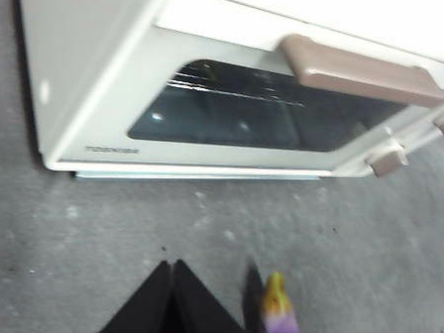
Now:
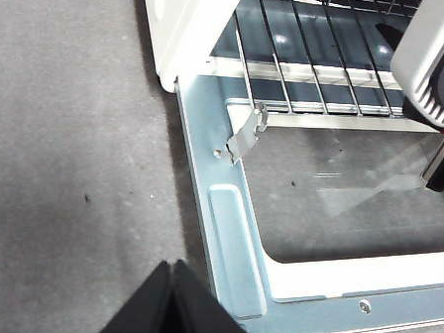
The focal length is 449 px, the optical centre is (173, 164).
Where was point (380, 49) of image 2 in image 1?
[238, 126]
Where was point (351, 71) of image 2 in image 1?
[213, 151]
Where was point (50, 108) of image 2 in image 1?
out of view
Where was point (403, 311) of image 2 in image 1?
out of view
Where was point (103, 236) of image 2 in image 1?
out of view
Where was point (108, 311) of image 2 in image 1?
out of view
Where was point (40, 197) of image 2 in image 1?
out of view
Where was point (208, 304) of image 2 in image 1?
on the gripper
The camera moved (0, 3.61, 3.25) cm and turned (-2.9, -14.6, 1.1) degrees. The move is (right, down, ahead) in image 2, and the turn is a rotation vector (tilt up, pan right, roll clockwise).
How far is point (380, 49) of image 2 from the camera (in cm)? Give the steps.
Same point in image 1: (238, 126)
Lens distortion: small
Corrected for the turn = (238, 126) rotated by (2.9, 14.6, -1.1) degrees = (362, 97)
Parallax in y = 97 - 49 = 48 px
Pixels from centre = 97 - 164 = -67 px
Depth = (focal length * move down - pixels from centre * move ahead) / parallax = (449 * 3.61 - (-67) * 3.25) / 48 = (1620.89 - (-217.75)) / 48 = 1838.64 / 48 = 38.3 cm
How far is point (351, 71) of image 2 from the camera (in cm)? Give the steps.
Same point in image 1: (213, 151)
Lens distortion: small
Corrected for the turn = (213, 151) rotated by (2.9, 14.6, -1.1) degrees = (333, 125)
Parallax in y = 125 - 71 = 54 px
Pixels from centre = 125 - 164 = -39 px
Depth = (focal length * move down - pixels from centre * move ahead) / parallax = (449 * 3.61 - (-39) * 3.25) / 54 = (1620.89 - (-126.75)) / 54 = 1747.64 / 54 = 32.4 cm
